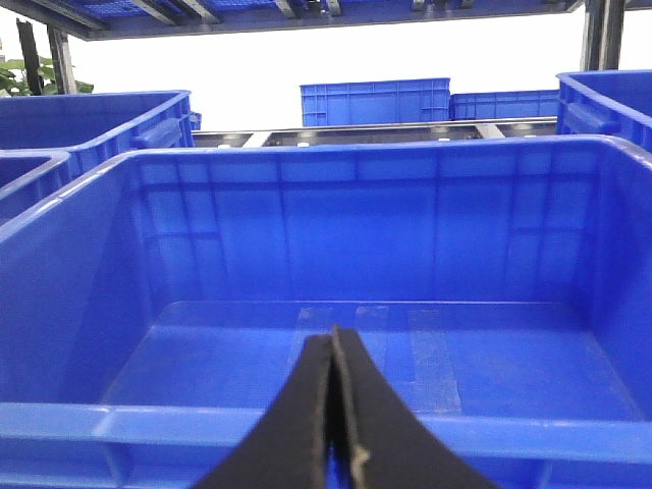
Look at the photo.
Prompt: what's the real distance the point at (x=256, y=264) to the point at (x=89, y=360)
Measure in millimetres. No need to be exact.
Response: 170 millimeters

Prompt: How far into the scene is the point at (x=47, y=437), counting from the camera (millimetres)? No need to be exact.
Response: 163 millimeters

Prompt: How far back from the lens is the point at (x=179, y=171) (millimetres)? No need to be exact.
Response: 458 millimeters

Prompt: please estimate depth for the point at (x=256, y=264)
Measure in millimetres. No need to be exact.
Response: 492 millimeters

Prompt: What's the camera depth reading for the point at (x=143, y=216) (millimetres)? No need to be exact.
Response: 467 millimeters

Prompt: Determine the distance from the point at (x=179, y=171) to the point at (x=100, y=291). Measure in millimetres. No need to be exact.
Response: 126 millimeters

